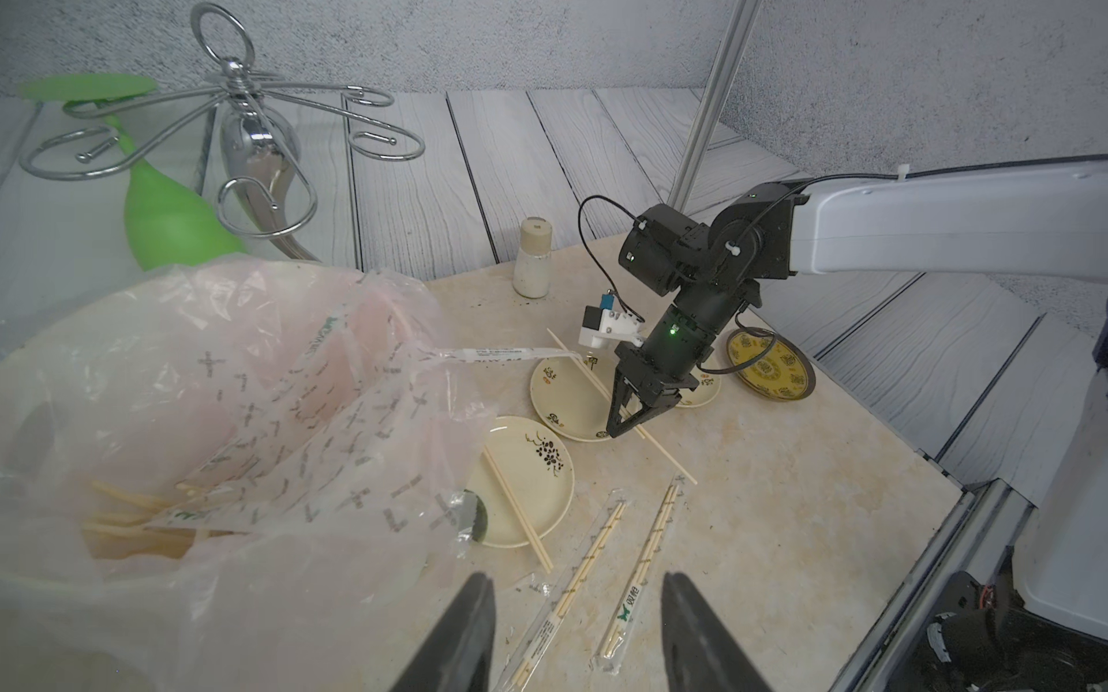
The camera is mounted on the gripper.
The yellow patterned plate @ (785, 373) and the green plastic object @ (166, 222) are 30.0 inches apart.
